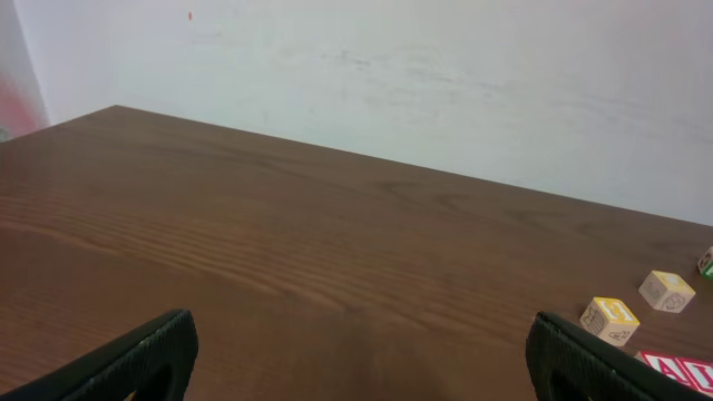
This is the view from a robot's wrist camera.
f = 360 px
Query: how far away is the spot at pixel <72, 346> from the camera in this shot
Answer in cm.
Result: Around 26 cm.
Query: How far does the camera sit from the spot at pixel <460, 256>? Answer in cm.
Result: I'd say 42 cm.
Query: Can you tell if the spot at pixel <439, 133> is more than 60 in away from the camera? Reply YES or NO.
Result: NO
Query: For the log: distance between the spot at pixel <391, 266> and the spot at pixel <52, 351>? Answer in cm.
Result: Looks like 28 cm.
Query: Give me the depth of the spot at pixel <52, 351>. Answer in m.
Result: I'd estimate 0.25 m.
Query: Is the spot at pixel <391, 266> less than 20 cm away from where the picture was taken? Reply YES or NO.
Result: NO
